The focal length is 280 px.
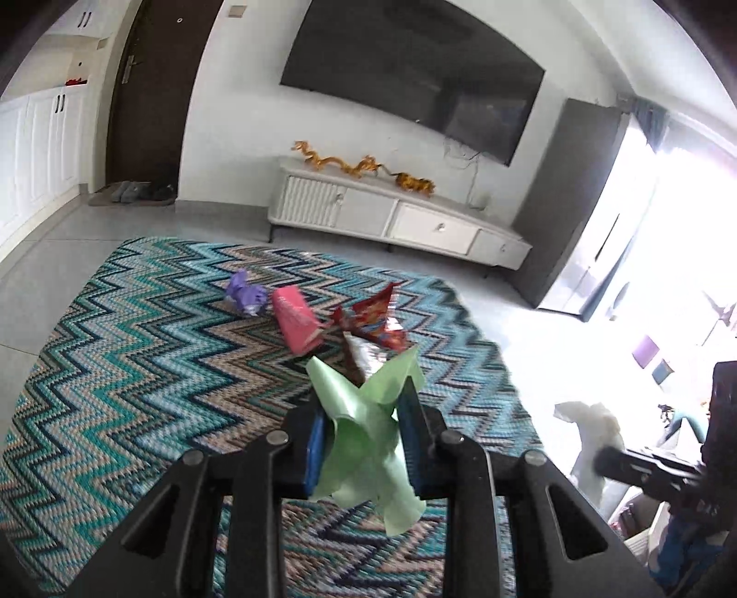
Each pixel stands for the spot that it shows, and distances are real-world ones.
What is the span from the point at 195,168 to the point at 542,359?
225.2 cm

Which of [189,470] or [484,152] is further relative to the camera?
[484,152]

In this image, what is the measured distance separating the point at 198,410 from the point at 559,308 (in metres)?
2.488

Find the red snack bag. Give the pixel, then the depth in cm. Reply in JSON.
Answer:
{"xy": [378, 322], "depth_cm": 30.4}

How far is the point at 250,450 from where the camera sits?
0.227 ft

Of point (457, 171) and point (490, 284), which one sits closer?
point (457, 171)

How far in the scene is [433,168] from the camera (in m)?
1.612

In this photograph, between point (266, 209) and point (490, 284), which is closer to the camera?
point (266, 209)

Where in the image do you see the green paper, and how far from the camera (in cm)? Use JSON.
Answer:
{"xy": [369, 437], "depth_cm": 9.6}

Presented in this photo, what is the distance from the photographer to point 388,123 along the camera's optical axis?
135.5 cm

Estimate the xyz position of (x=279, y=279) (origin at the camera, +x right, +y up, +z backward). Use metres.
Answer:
(-0.114, 0.041, -0.368)

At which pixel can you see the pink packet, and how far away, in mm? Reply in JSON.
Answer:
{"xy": [295, 322], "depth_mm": 281}

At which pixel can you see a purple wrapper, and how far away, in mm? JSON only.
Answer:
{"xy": [247, 297], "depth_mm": 277}

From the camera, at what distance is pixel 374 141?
1.416m

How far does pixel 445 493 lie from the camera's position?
0.065 metres

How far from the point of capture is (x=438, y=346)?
0.362m

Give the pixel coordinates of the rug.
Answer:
(115,368)

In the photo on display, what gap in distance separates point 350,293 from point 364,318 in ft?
0.296

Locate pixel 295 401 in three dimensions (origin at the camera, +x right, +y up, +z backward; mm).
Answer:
(-61, -82, -237)

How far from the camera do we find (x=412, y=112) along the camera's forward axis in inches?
51.19

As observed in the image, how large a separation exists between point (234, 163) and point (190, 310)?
1409 millimetres

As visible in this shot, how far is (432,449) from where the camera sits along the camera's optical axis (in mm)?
75
